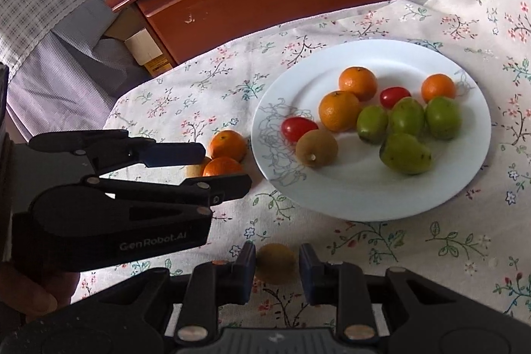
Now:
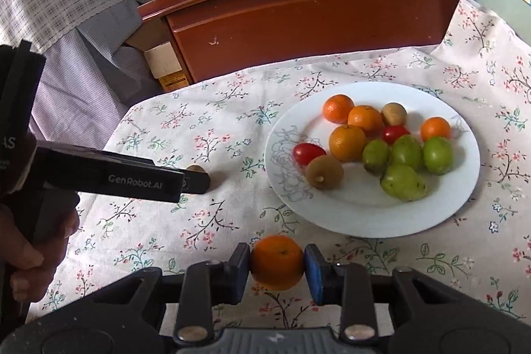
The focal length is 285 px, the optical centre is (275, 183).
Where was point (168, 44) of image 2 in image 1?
[145, 29]
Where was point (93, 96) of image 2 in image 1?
[80, 95]
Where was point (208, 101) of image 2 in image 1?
[192, 82]
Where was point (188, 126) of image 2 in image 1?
[174, 112]
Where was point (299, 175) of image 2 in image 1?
[290, 154]
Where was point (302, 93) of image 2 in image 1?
[288, 61]
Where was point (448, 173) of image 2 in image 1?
[456, 138]
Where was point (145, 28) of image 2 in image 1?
[122, 17]
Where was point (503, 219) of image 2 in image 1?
[520, 188]
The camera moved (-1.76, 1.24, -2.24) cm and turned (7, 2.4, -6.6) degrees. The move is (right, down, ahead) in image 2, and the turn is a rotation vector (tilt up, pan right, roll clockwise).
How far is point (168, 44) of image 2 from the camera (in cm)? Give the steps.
Match in image 1: (145, 29)
Lens distortion: too large to triangulate
Estimated depth: about 50.8 cm
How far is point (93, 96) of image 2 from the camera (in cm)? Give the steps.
Match in image 1: (80, 95)
Lens distortion: too large to triangulate
Estimated depth: about 50.7 cm
